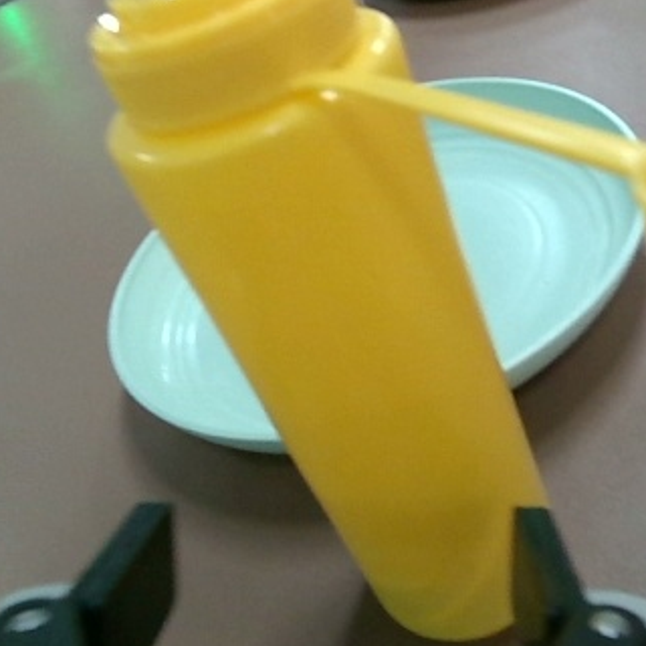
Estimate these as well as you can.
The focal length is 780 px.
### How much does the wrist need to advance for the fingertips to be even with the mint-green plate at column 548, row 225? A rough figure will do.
0.12 m or so.

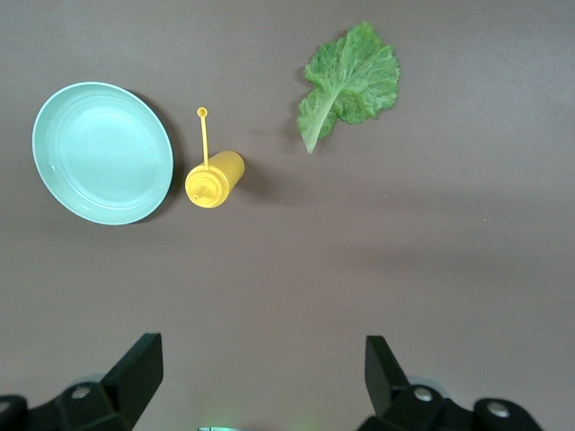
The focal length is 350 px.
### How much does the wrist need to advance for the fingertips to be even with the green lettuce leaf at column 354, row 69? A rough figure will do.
0.31 m or so.

